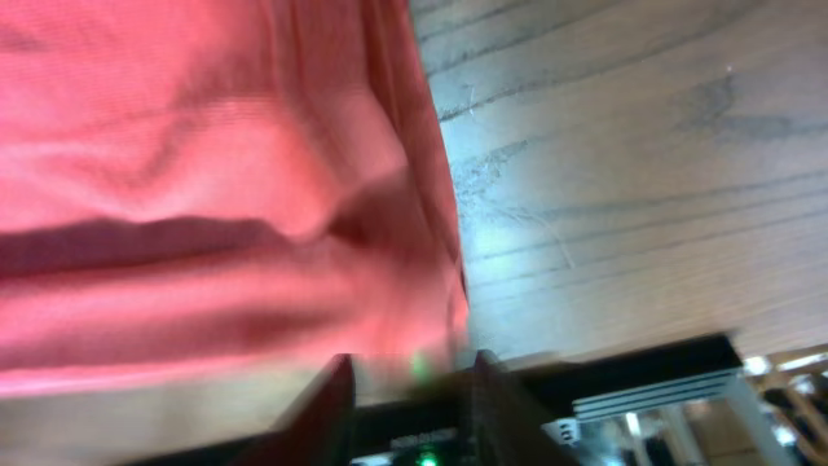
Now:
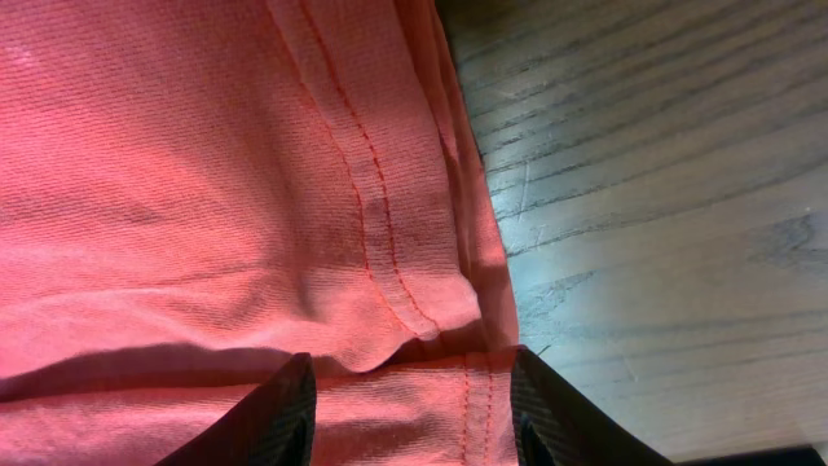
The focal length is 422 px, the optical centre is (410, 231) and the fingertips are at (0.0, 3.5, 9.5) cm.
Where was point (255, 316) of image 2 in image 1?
[170, 171]
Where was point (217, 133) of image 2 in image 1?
out of view
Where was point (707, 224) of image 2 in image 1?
[636, 84]
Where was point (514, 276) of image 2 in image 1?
[448, 145]
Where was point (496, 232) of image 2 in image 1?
[425, 87]
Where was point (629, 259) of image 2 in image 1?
[562, 126]
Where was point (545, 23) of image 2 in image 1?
out of view
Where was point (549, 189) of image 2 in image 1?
[479, 37]
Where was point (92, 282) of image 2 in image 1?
out of view
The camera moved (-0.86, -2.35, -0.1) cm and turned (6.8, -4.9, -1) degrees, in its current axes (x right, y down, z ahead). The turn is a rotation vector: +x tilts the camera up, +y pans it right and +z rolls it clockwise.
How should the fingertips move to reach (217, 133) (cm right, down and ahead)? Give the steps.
Match in image 1: out of view, so can't triangulate
Depth by eye ≈ 7.9 cm
Right of the camera = (x - centre x) * depth / focal length = (217 - 410) * 7.9 / 422 = -3.6 cm
Down from the camera = (y - centre y) * depth / focal length = (133 - 231) * 7.9 / 422 = -1.8 cm
Offset = (right, down, depth) - fingertips = (-3.6, -1.8, 7.9) - (0.0, 3.5, 9.5) = (-3.6, -5.3, -1.6) cm
Would the fingertips close on that exact spot? no
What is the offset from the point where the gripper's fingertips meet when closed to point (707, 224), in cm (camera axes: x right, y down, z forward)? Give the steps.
Match in image 1: (636, 84)
Lens distortion: small
With the camera's turn undone = (636, 84) rotated by (-6.8, 4.9, 1) degrees = (678, 137)
Parallax in y = 137 - 224 = -87 px
Pixels from centre = 137 - 231 = -94 px
Depth = (focal length * move down - pixels from centre * move ahead) / parallax = (422 * (-2.35) - (-94) * (-0.1)) / (-87) = (-991.7 - 9.4) / (-87) = -1001.1 / (-87) = 11.5 cm
Right of the camera = (x - centre x) * depth / focal length = (707 - 410) * 11.5 / 422 = 8.1 cm
Down from the camera = (y - centre y) * depth / focal length = (224 - 231) * 11.5 / 422 = -0.2 cm
Offset = (right, down, depth) - fingertips = (8.1, -0.2, 11.5) - (0.0, 3.5, 9.5) = (8.1, -3.7, 2.0) cm
Would the fingertips close on that exact spot? no
